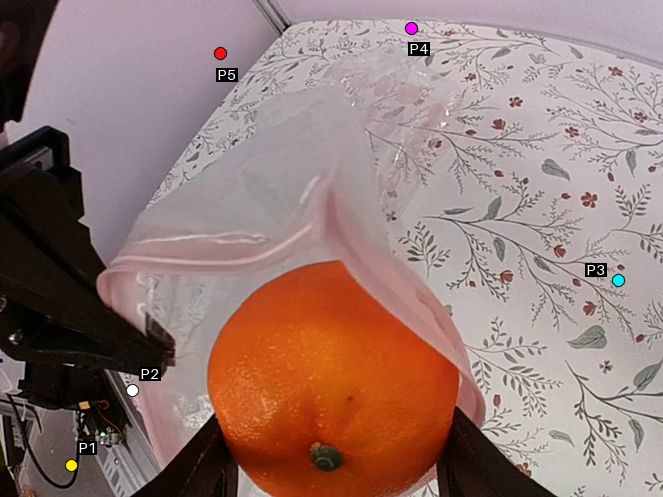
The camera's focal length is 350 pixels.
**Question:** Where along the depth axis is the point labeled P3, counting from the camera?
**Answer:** 224 millimeters

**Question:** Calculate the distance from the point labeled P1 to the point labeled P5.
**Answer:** 830 millimeters

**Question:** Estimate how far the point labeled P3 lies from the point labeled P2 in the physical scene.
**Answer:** 577 millimeters

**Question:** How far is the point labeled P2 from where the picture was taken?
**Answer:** 412 millimeters

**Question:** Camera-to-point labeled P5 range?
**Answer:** 621 millimeters

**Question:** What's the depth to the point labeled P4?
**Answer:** 464 millimeters

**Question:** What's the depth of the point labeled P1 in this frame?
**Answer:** 412 millimeters

